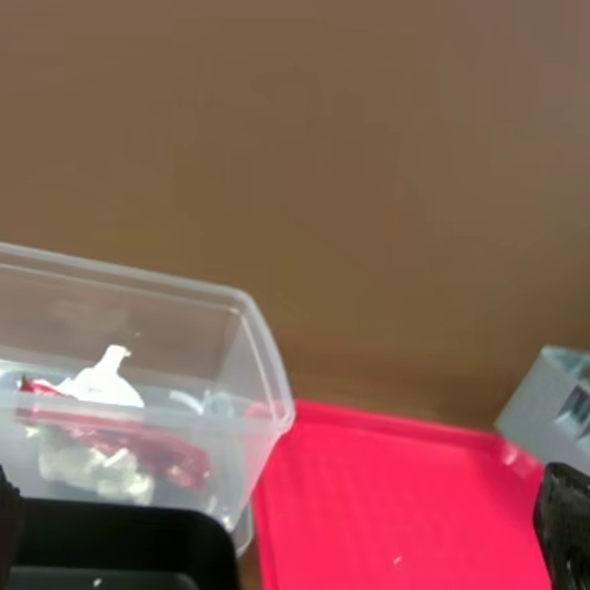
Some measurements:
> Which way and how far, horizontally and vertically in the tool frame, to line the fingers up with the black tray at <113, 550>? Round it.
left by 9 centimeters, then down by 18 centimeters
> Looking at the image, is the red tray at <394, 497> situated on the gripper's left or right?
right
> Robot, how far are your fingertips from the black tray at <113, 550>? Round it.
about 24 centimeters
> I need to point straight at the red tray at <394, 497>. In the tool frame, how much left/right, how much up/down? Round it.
right by 9 centimeters, then down by 26 centimeters
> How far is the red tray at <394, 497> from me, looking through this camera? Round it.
about 43 centimeters
